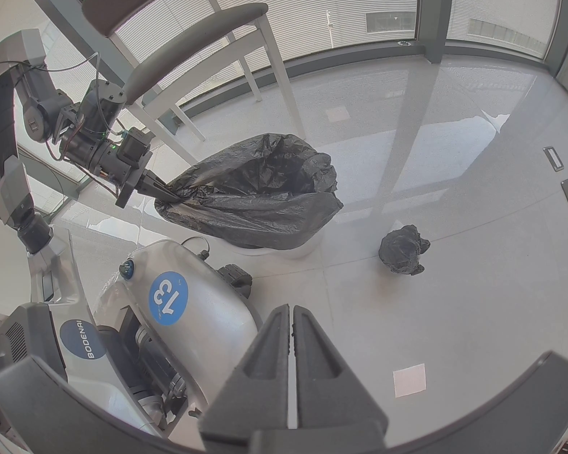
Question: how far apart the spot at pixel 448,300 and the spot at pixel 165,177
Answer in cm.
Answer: Around 117 cm

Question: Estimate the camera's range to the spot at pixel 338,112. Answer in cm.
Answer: Around 62 cm

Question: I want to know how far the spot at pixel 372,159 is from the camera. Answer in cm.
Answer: Around 53 cm

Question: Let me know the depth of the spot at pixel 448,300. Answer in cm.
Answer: Around 36 cm

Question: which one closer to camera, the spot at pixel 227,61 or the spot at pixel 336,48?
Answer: The spot at pixel 227,61

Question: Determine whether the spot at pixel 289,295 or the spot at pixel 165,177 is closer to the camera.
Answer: The spot at pixel 289,295

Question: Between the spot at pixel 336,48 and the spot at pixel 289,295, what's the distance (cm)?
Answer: Around 110 cm

